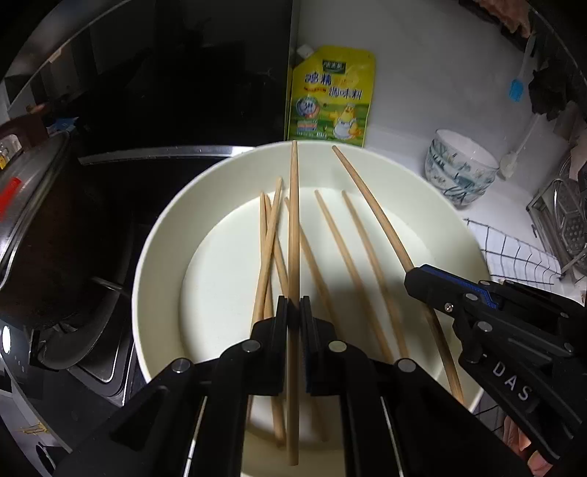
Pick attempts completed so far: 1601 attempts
**For this image, determine the depth of the wide white plate seen at x=158, y=256.**
Roughly 14.9 cm.

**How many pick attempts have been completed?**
1601 attempts

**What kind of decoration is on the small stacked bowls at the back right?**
They are white with a blue-grey printed pattern on the outside.

**How far away from the viewer does the yellow seasoning pouch seen at x=330, y=98 sit?**
Roughly 28.8 cm.

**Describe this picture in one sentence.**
A black robotic gripper reaches over a large white dish holding several wooden chopsticks, with a yellow packet, small patterned bowls and a dark lidded pot around it.

**Which one is farther, camera-wise: pixel x=314, y=138 or the wooden chopstick seen at x=294, y=219?**
Pixel x=314, y=138.

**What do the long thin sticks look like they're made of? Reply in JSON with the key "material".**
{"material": "wood"}

**closest to cam between pixel x=412, y=73 and pixel x=132, y=342?**
Pixel x=132, y=342.

